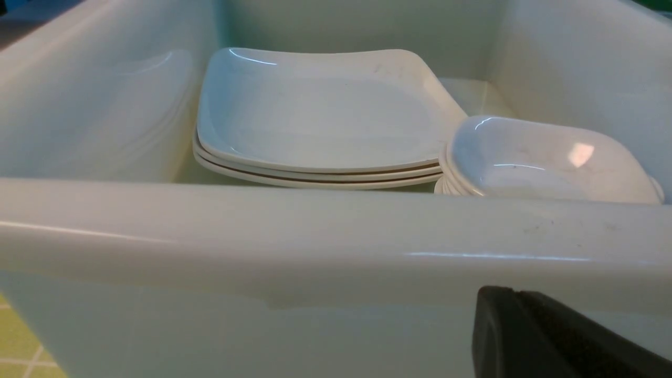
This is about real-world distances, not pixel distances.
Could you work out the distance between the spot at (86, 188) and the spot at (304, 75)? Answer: Roughly 38.6 centimetres in a straight line.
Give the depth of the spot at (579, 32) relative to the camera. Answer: It's 40.0 centimetres away.
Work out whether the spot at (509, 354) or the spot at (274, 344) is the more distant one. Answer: The spot at (274, 344) is the farther one.
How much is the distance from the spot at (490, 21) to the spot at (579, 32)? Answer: The distance is about 15.8 centimetres.
